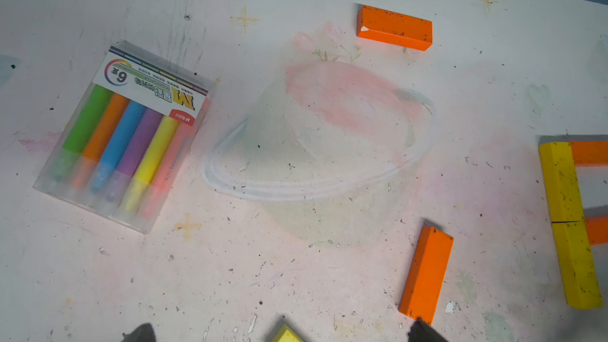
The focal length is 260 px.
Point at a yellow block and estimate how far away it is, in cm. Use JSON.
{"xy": [569, 232], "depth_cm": 29.5}
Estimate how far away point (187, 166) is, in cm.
25.6
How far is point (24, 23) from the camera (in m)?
0.25
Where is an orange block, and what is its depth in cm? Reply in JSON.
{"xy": [423, 286], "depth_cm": 26.0}
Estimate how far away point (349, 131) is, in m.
0.29
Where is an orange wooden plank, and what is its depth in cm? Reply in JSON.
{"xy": [584, 147], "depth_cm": 31.7}
